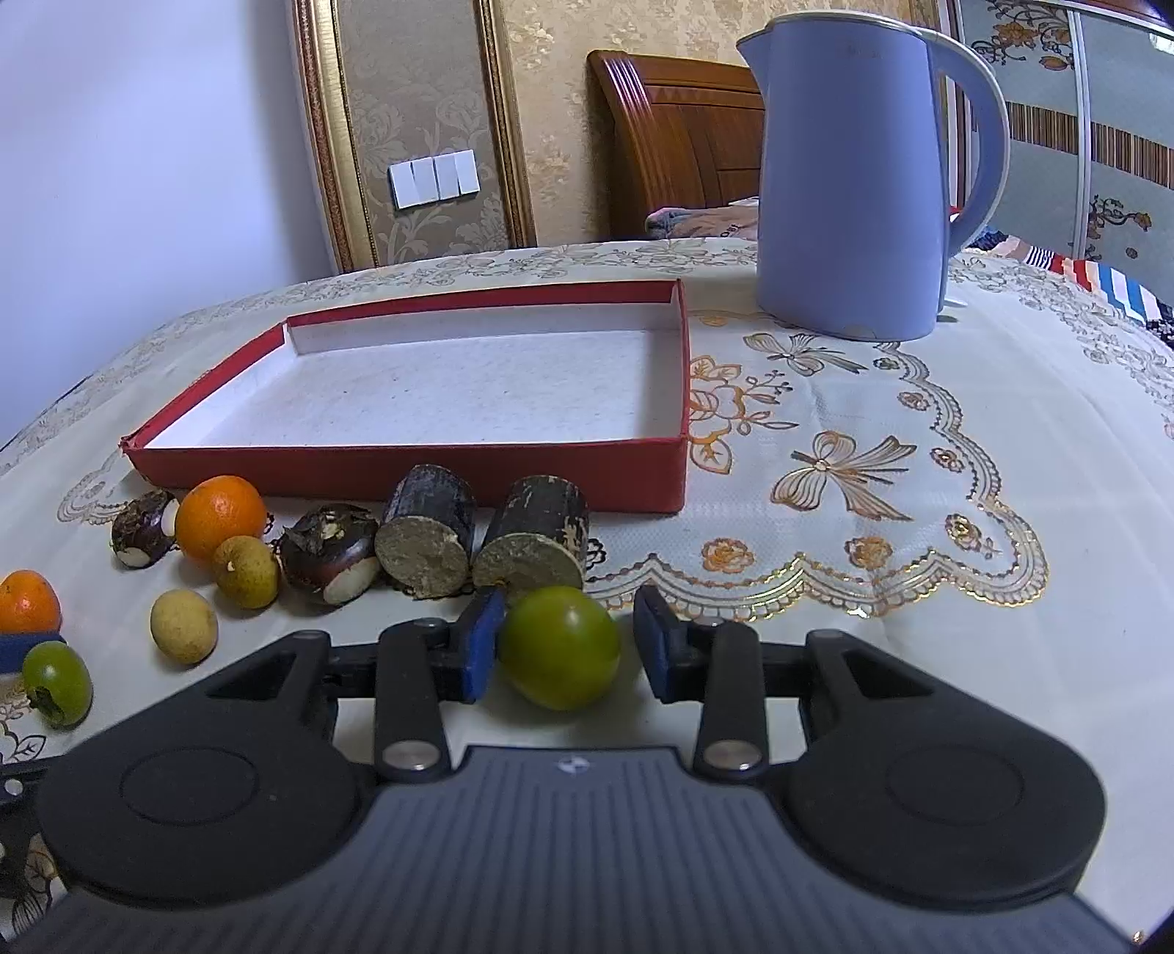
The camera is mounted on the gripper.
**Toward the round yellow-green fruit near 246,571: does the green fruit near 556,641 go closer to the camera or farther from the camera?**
farther

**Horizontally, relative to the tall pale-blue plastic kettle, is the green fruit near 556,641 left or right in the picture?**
left

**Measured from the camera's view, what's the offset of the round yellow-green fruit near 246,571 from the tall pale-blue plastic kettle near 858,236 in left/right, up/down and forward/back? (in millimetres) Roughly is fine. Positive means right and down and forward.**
(-304, 187, -122)

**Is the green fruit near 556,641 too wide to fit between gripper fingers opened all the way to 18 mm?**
yes

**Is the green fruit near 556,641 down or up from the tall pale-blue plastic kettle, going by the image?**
down

